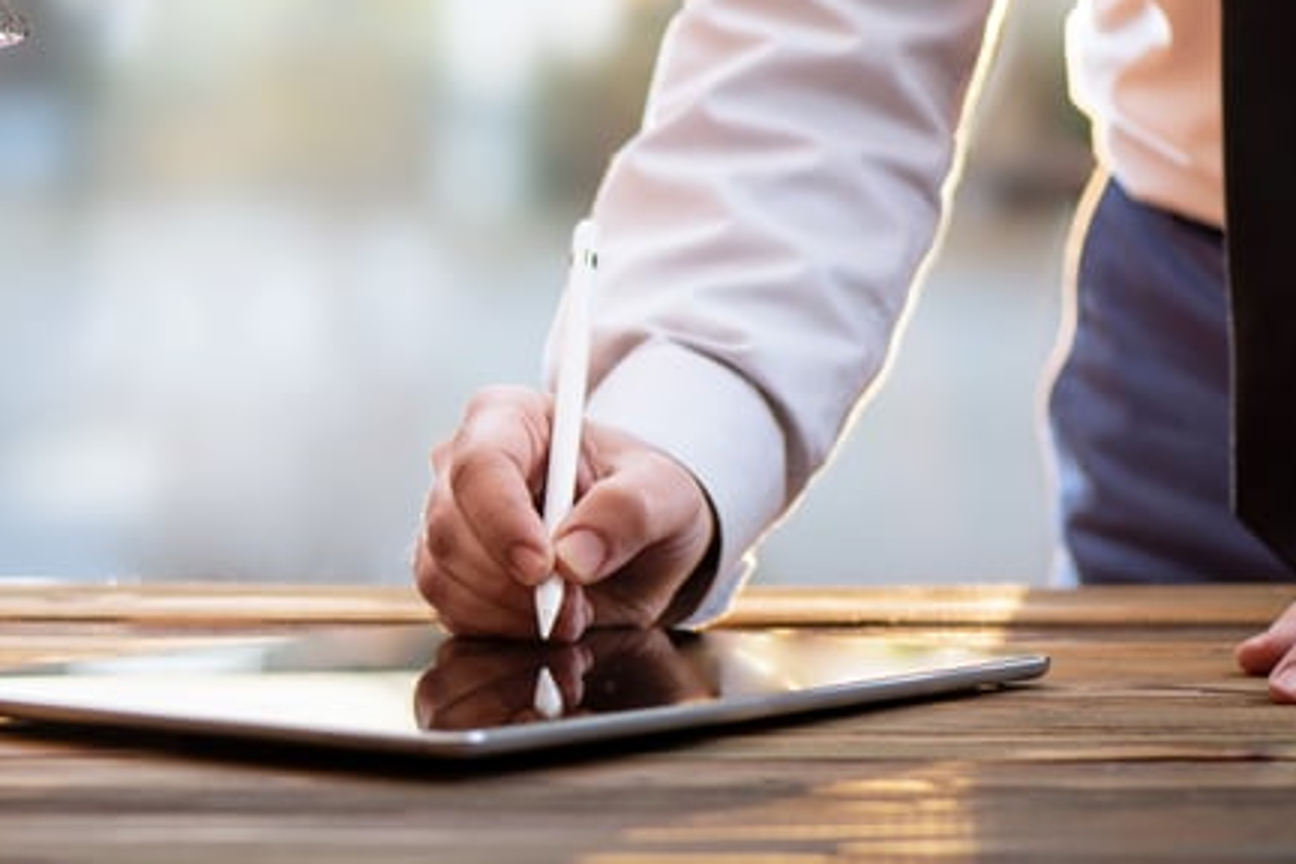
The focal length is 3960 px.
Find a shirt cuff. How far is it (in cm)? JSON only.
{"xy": [703, 448], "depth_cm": 131.6}
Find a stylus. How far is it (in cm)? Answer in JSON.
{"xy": [568, 409], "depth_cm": 118.1}
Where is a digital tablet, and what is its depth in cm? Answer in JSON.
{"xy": [475, 688], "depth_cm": 105.3}
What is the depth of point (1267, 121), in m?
1.285
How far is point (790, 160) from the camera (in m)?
1.442
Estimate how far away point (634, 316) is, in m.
1.395
